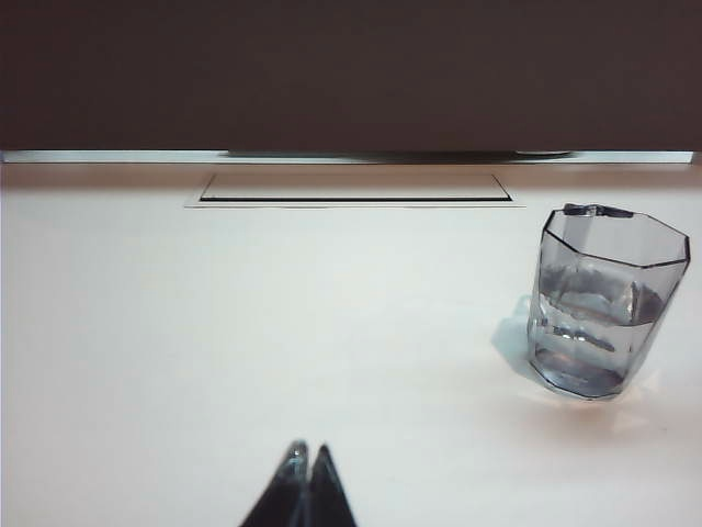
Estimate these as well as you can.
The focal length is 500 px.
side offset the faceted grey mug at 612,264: 14.1 cm right
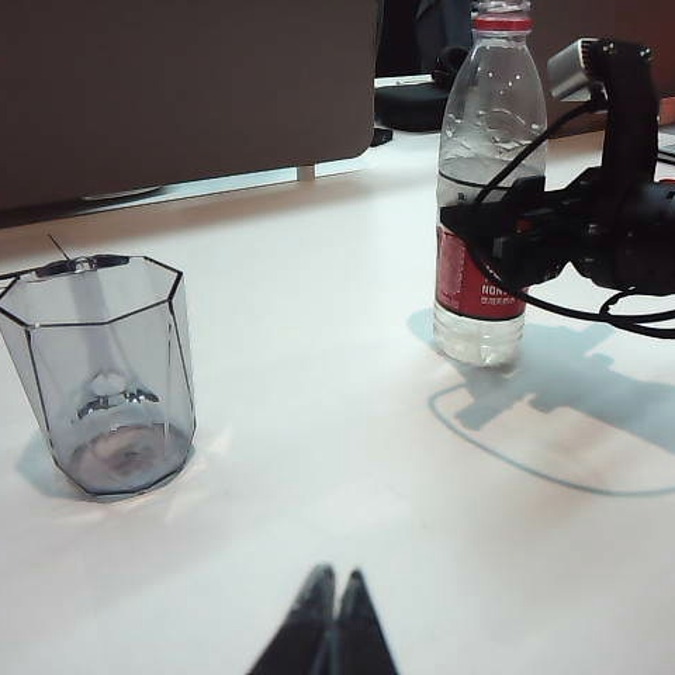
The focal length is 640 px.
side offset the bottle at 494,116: 5.8 cm right
